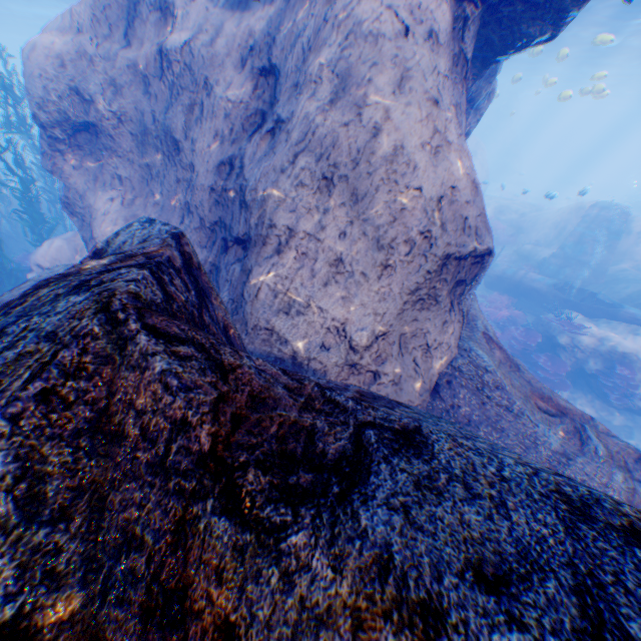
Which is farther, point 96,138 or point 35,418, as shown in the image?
point 96,138

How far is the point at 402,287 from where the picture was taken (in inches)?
182

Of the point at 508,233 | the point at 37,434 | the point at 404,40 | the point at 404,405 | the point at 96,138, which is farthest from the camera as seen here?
the point at 508,233

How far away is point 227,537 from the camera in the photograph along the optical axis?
3.91 ft

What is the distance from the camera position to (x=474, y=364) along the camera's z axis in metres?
5.05

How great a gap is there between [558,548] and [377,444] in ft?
2.63

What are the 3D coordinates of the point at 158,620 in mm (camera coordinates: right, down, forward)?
(-605, 1121, 1198)

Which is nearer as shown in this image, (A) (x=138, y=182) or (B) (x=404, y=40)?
(B) (x=404, y=40)

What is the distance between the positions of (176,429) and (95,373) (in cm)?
45

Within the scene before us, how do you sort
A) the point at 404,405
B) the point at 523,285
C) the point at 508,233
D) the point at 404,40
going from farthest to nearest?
the point at 508,233 > the point at 523,285 > the point at 404,40 > the point at 404,405

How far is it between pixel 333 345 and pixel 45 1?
142ft

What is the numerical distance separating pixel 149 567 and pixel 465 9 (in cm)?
702

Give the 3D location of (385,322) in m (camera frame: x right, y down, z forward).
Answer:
(0.92, 0.02, 4.58)

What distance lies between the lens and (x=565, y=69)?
3338 cm

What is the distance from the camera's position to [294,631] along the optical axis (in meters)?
1.03

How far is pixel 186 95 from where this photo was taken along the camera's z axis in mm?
6098

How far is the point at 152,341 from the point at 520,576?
5.68ft

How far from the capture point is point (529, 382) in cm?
553

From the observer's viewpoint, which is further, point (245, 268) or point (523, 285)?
point (523, 285)

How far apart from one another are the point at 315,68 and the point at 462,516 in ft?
17.5

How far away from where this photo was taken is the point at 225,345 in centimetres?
201

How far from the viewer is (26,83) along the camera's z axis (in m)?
6.68

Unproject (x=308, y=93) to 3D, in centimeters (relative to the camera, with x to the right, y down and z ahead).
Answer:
(-16, -315, 445)
